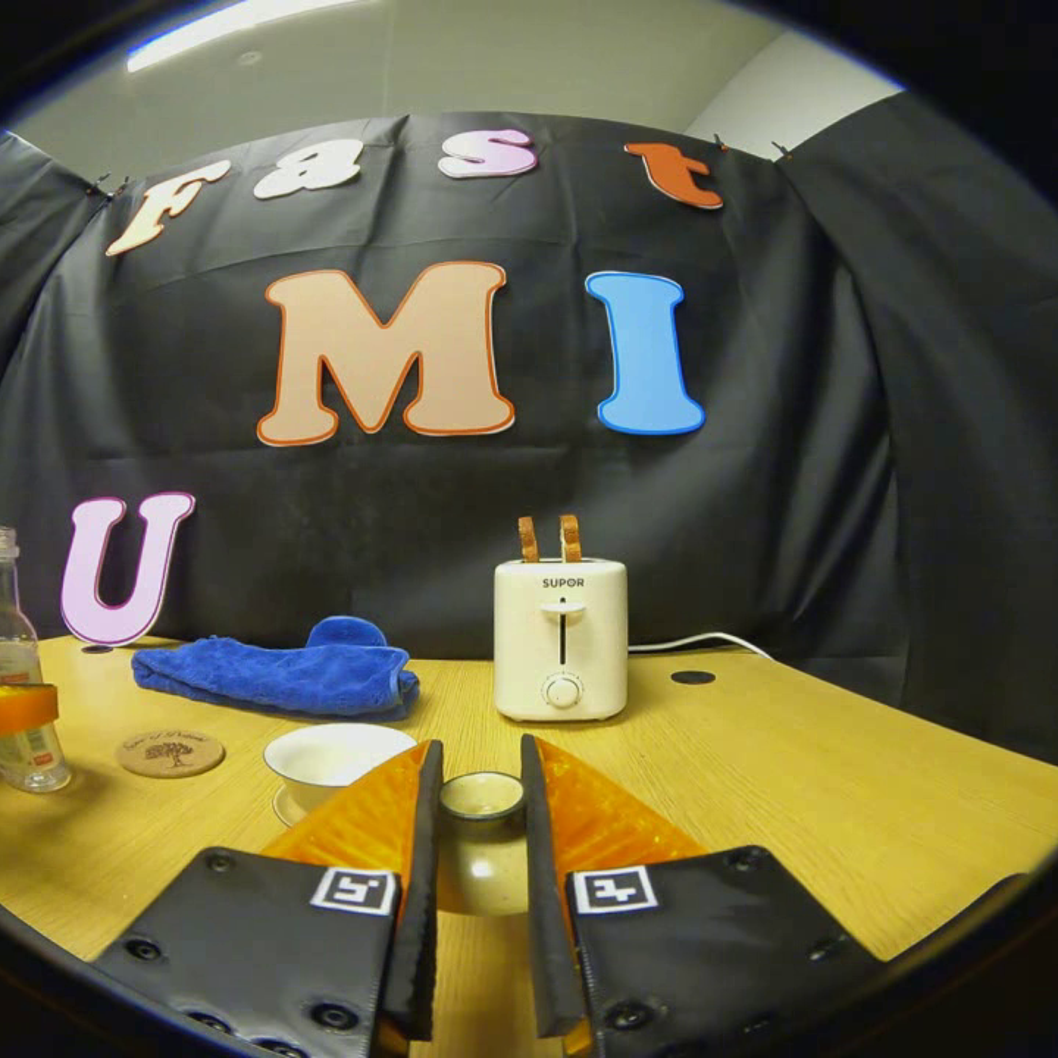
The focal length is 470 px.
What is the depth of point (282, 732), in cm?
37.4
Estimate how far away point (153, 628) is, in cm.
69.2
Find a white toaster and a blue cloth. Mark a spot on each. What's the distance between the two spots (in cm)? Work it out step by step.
White toaster: pixel (563, 648), depth ≈ 41.4 cm
Blue cloth: pixel (341, 678), depth ≈ 44.6 cm
Gap across the image ≈ 22.3 cm
Depth gap = 44.6 − 41.4 = 3.2 cm
Straight-line distance = √(gap across the image² + depth gap²) = √(22.3² + 3.2²) = 22.5 cm
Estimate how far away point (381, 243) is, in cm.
60.9
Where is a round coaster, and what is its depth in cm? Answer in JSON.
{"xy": [165, 754], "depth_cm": 27.9}
